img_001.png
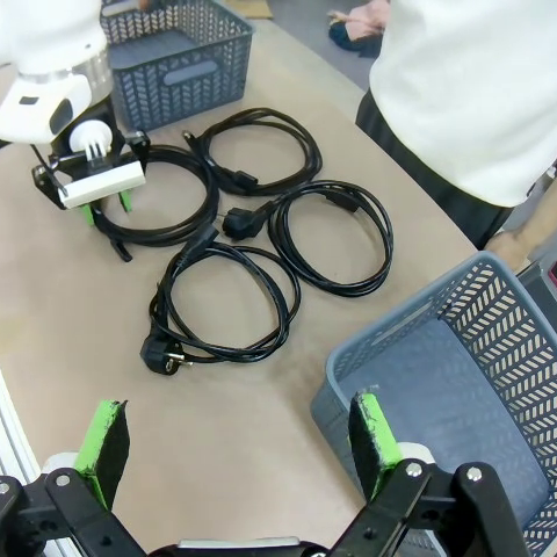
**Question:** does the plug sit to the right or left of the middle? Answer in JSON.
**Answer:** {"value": "left"}

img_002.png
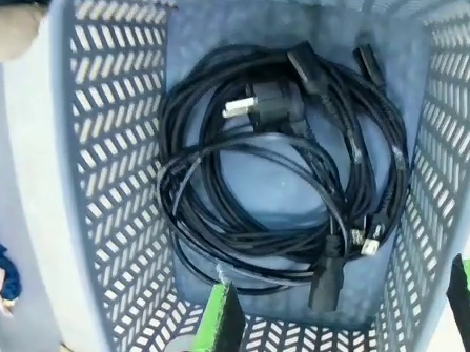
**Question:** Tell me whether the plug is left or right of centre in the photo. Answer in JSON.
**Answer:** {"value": "right"}

